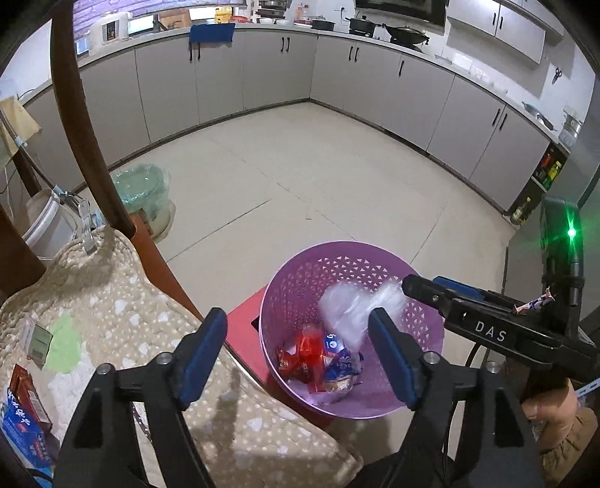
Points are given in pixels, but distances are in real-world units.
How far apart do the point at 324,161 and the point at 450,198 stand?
81.7 cm

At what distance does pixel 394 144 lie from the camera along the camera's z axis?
4.994ft

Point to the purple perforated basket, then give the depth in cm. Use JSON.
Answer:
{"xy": [338, 262], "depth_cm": 31.9}

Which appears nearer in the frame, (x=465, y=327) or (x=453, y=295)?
(x=465, y=327)

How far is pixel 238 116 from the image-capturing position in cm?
154.1

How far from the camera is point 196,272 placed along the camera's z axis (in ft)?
2.347

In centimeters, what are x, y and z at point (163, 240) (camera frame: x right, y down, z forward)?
(-51.8, -3.7, 77.9)

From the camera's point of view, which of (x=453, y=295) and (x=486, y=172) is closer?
(x=453, y=295)

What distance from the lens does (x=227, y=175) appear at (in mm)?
1052

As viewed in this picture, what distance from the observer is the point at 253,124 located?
1.453m

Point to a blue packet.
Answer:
(22,425)

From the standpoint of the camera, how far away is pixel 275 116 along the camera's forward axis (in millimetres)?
1585

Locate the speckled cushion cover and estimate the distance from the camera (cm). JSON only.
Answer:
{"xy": [124, 292], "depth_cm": 19.5}

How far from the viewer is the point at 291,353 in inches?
16.11

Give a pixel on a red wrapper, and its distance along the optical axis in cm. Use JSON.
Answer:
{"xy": [303, 353], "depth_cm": 39.1}

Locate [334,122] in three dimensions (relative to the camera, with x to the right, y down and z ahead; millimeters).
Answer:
(290, -1022, 1636)

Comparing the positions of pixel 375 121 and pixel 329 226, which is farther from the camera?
pixel 375 121

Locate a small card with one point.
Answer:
[36, 337]

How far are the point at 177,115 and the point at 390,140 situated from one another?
5.102ft

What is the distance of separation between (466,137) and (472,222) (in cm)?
63.4

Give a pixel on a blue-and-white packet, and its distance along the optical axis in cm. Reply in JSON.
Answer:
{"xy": [338, 366], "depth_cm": 36.1}

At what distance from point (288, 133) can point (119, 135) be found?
3.639ft

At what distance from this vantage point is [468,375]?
0.202ft
